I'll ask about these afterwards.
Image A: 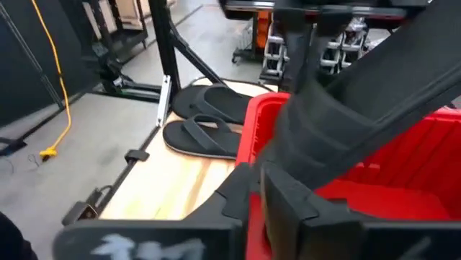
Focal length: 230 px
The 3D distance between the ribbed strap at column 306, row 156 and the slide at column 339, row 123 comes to 0.040 metres.
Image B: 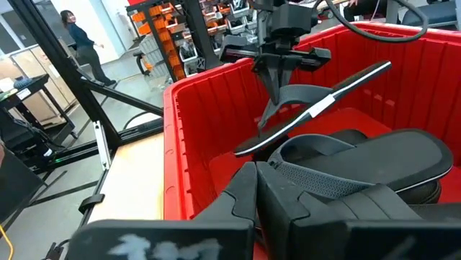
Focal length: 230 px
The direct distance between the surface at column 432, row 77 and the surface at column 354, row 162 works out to 0.209 metres.
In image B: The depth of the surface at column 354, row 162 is 0.311 metres.
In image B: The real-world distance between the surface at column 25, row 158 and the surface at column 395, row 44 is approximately 1.042 metres.
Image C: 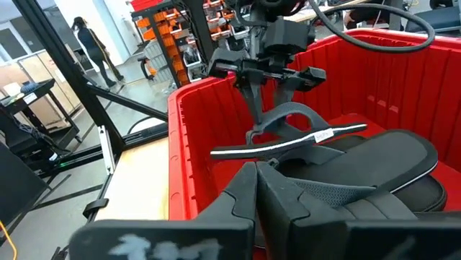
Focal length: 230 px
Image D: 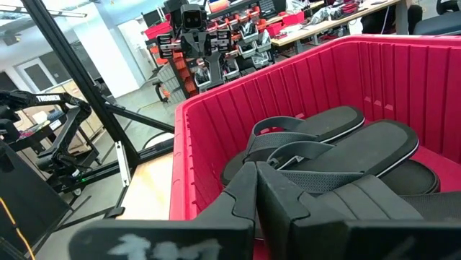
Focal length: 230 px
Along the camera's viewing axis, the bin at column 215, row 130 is 0.552 metres out.
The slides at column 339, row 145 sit 0.361 metres from the camera.
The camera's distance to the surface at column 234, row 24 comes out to 2.225 metres.
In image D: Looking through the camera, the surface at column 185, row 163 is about 0.293 metres away.
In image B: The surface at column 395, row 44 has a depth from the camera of 0.414 metres.
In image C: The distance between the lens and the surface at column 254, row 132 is 0.359 metres.
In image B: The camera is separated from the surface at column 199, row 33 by 0.626 metres.
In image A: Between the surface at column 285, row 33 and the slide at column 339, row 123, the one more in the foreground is the slide at column 339, row 123.
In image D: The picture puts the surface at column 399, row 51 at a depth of 0.414 metres.
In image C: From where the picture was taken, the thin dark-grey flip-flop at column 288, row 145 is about 0.328 metres away.
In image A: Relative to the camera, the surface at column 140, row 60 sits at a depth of 3.182 metres.
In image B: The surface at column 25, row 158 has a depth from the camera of 0.747 metres.
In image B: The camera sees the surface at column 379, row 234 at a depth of 0.035 metres.
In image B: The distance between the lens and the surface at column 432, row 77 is 0.369 metres.
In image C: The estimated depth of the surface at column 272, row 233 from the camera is 0.077 metres.
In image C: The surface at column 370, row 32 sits 0.468 metres from the camera.
